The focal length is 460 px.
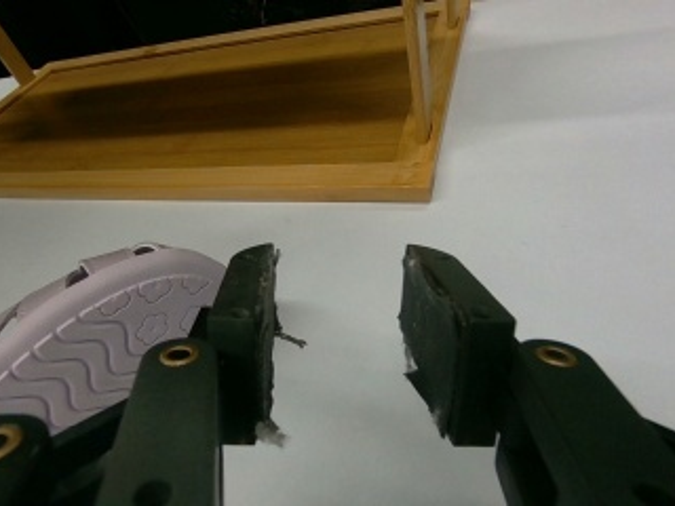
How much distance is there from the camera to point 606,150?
8.66 inches

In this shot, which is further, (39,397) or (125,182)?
(125,182)

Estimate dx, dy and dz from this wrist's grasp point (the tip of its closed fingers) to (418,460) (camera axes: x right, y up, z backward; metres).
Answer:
(0.025, -0.057, -0.030)

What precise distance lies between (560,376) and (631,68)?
260 millimetres

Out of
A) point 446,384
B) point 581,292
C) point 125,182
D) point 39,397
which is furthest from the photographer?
point 125,182

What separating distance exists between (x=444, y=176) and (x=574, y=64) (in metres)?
0.119

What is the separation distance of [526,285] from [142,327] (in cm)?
13.8

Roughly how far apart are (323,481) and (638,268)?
0.439 ft

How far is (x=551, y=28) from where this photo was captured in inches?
12.24

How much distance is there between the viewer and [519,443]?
7.0 centimetres

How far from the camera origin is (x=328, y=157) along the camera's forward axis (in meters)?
0.256

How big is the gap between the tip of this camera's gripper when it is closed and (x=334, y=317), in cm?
7.6

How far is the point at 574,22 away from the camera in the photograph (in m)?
0.309

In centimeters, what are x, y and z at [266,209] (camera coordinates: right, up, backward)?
(-3.8, 2.3, -24.3)

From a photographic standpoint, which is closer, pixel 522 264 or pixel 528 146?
pixel 522 264

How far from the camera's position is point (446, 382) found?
79 millimetres

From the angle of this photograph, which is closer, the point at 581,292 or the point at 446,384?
the point at 446,384

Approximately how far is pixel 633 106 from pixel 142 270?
0.243 meters

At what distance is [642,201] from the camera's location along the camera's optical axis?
19.6cm

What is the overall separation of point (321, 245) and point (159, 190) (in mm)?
117

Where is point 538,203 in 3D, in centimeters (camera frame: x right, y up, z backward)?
(8.7, 2.1, -20.6)

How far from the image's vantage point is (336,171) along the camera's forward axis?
0.238 meters

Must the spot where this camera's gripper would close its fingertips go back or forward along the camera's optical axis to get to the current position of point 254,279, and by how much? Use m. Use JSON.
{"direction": "back", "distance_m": 0.026}

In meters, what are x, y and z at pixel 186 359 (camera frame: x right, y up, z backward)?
(-0.023, -0.016, -0.068)

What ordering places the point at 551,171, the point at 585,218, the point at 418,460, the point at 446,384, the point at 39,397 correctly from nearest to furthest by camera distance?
the point at 446,384
the point at 39,397
the point at 418,460
the point at 585,218
the point at 551,171

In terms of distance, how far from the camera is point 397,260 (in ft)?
0.657

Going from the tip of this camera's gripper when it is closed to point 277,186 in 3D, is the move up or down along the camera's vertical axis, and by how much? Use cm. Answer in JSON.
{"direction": "up", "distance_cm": 4.2}
